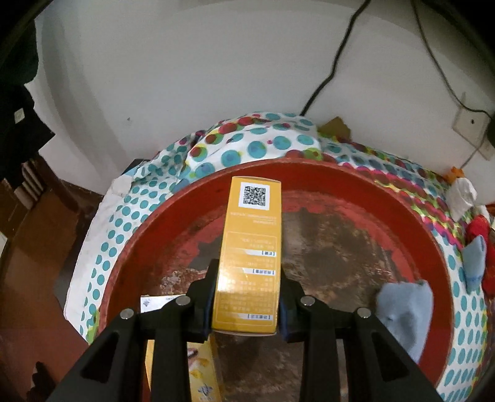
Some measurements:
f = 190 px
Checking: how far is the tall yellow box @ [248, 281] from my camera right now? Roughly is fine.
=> ~3 in
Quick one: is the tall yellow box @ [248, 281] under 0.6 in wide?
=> no
